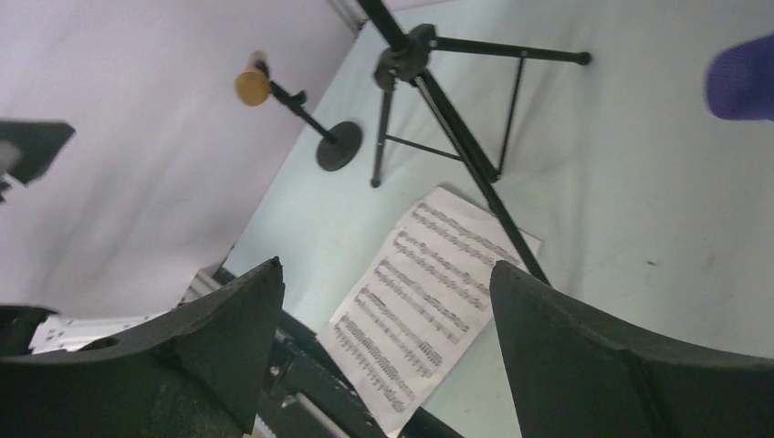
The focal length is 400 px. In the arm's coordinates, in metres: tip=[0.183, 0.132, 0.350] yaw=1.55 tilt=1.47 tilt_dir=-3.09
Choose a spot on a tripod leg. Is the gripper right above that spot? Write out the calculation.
Tripod leg: at (388, 93)
Spot straight below the gripper: (578, 385)
Error right in the image ≈ -0.070 m
Error up in the image ≈ 0.244 m
Image right, in the arm's axes = (cos(yaw), sin(yaw)) = (cos(1.55), sin(1.55)) = (0.021, 1.000)
Image up, in the arm's axes = (-sin(yaw), cos(yaw)) = (-1.000, 0.021)
Move = error right * image right + error up * image up = -0.070 * (0.021, 1.000) + 0.244 * (-1.000, 0.021) = (-0.245, -0.065) m
New position = tip + move = (0.183, 0.132) + (-0.245, -0.065) = (-0.062, 0.067) m
Distance to move = sqrt((-0.245)^2 + (-0.065)^2) = 0.253 m
Lined up (within 0.02 m)? 0.253 >= 0.02, so no
